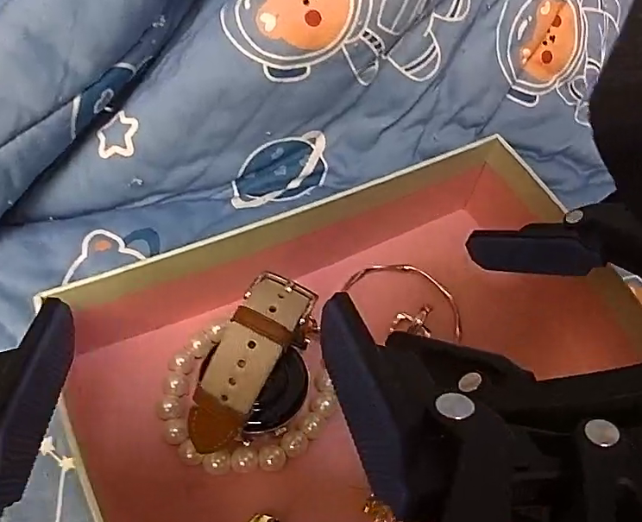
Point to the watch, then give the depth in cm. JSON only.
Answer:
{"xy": [251, 367], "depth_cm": 14.5}

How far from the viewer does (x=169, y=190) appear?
0.766 ft

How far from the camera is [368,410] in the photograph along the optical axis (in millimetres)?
96

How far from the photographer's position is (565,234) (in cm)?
17.2

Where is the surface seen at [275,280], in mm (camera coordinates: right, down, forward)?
(-13, 6, 159)

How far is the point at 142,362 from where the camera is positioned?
19.1cm

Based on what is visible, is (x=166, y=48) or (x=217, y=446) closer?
(x=217, y=446)

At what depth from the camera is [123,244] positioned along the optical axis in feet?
0.702

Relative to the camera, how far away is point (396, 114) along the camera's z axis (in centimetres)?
25.4

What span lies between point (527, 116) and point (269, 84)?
15.0cm

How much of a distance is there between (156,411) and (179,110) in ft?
0.408

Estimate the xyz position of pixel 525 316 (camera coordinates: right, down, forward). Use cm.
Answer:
(9.5, 2.8, 23.2)

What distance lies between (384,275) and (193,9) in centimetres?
15.1

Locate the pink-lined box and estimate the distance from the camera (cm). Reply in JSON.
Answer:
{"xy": [113, 287], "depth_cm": 16.4}

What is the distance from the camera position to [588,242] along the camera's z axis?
167 millimetres

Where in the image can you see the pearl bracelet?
[292,443]

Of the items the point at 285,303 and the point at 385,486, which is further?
the point at 285,303

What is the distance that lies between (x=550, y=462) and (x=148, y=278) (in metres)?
0.136

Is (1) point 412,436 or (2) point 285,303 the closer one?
(1) point 412,436

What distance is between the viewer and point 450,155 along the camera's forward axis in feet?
0.695
